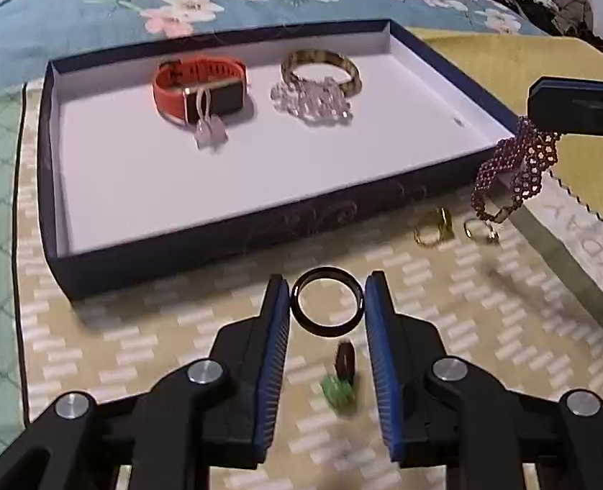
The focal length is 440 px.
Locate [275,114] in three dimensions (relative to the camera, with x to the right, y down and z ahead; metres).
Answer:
(-0.018, -0.089, 0.294)

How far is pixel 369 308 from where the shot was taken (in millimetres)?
111

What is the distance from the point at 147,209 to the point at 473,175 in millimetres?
197

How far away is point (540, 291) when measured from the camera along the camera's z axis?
0.221 meters

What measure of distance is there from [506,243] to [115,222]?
220 millimetres

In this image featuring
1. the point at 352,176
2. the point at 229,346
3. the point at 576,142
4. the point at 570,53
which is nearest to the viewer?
the point at 229,346

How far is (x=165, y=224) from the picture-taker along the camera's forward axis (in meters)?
0.225

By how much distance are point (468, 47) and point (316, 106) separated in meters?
0.227

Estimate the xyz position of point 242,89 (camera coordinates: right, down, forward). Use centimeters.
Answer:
(-4.0, -10.2, 27.9)

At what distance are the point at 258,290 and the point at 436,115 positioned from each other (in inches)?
8.07

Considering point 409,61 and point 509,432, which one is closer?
point 509,432

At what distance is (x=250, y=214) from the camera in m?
0.195

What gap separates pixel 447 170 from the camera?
244mm

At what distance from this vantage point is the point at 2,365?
160mm

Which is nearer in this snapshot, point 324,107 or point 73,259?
point 73,259

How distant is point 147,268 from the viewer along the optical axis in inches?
7.61

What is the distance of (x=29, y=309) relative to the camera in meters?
0.181

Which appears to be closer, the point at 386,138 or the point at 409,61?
the point at 386,138

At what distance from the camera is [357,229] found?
238mm

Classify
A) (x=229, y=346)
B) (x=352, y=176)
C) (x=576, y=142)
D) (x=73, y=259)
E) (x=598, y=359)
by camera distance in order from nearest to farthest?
(x=229, y=346), (x=73, y=259), (x=598, y=359), (x=352, y=176), (x=576, y=142)

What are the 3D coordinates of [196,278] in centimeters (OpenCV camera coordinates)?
(-5.0, 1.7, 20.7)

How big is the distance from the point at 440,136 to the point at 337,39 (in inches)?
5.26

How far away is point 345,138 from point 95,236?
0.169 meters
